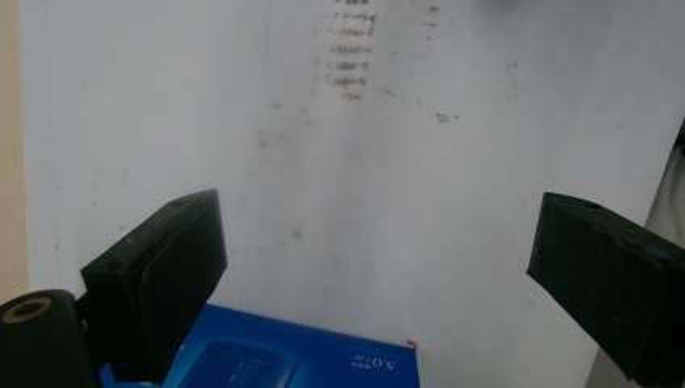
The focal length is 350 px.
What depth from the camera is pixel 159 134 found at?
280 millimetres

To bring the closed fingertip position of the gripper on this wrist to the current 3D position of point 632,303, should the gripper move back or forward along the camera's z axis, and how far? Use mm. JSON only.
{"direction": "back", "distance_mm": 48}

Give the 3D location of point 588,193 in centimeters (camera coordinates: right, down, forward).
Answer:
(18.2, 0.0, 25.5)

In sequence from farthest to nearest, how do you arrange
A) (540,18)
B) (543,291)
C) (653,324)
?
(543,291), (540,18), (653,324)

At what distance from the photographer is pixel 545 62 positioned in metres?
0.241

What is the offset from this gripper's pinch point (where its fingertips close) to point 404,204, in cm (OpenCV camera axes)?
(3.8, 0.2, 15.7)

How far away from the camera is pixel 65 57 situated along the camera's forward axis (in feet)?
0.905

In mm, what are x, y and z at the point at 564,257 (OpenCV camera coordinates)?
(53, 15, 82)

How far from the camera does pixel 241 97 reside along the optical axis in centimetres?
26.7

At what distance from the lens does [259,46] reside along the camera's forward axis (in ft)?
0.849

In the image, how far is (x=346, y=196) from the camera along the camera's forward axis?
27.3 cm

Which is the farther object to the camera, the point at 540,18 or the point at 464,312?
the point at 464,312

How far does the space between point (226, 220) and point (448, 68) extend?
207mm

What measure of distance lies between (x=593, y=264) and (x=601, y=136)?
226 mm

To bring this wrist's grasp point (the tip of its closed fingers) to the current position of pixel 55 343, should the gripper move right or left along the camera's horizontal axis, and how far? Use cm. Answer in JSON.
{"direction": "left", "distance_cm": 5.4}

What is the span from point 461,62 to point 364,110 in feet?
0.249

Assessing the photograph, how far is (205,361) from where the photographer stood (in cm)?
24.6

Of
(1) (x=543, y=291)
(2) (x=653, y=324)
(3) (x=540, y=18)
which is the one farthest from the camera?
(1) (x=543, y=291)

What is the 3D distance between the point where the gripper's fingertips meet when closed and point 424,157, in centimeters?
16.1

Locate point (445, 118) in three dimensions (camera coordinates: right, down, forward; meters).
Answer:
(0.076, -0.054, 0.255)

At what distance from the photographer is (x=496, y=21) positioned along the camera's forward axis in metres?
0.239

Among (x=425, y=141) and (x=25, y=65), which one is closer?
(x=425, y=141)

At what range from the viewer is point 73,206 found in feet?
0.984

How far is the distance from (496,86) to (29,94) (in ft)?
1.208

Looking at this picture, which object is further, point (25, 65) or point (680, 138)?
point (25, 65)

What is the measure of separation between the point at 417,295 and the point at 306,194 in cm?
12.1

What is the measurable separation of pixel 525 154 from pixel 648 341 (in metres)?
0.216
